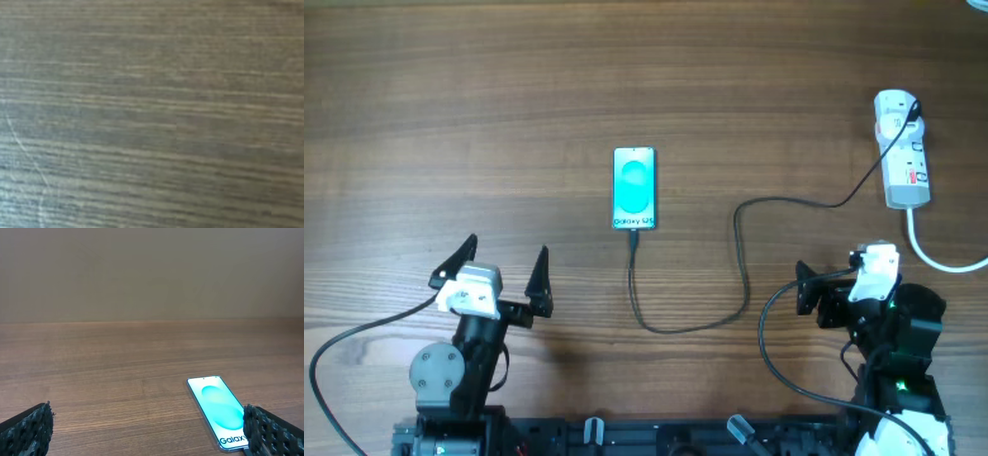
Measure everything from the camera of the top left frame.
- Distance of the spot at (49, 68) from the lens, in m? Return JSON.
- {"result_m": 0.187}
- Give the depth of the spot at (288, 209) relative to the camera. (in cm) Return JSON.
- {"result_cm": 14.4}
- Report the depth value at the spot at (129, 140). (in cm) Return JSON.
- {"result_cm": 16.6}
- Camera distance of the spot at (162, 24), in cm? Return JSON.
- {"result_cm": 18.5}
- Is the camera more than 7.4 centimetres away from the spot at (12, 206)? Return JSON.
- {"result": true}
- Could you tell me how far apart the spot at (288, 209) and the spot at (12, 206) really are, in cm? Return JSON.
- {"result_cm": 8.9}
